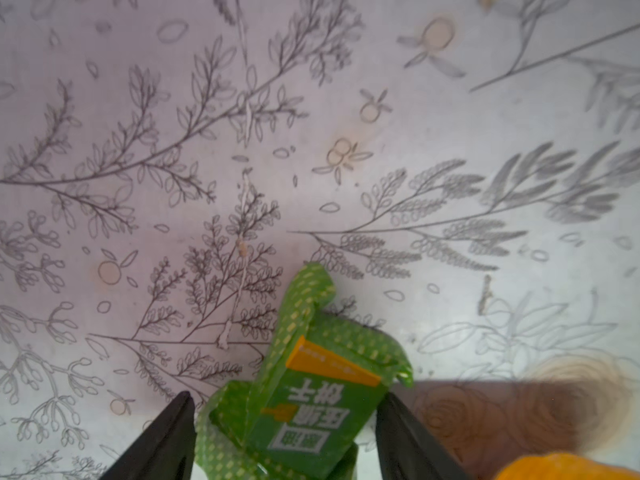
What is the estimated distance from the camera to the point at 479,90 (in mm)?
84

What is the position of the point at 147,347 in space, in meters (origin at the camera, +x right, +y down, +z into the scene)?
(-0.066, 0.038, 0.094)

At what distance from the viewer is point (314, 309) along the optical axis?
8.2 centimetres

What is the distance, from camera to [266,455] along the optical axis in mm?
85

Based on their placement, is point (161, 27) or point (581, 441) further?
point (581, 441)

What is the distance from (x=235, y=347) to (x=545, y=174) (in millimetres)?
111

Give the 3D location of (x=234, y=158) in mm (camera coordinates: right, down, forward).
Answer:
(-28, -24, 84)

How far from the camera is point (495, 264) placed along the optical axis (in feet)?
0.300

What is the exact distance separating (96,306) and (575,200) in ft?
0.531

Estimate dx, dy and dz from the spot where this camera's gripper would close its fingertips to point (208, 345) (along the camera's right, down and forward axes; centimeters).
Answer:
(-3.0, -1.7, 0.1)

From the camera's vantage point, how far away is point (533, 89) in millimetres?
84

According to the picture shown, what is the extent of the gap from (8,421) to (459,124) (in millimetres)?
204

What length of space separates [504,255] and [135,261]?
0.403 ft

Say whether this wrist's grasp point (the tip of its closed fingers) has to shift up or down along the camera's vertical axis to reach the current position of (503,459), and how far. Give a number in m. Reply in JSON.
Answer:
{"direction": "down", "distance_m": 0.020}

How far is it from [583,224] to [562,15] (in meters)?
0.054

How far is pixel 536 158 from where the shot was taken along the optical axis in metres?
0.087

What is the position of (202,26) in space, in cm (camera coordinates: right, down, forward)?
(-3.5, -6.0, 7.8)

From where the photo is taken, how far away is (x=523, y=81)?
84 millimetres

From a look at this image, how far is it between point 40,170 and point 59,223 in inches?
0.69

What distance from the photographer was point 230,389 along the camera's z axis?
9.3 cm

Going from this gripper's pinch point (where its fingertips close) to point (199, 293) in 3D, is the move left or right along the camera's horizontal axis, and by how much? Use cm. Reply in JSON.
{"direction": "left", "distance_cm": 3.2}

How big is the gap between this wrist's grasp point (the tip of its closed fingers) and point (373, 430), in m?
0.033

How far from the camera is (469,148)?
0.086 meters
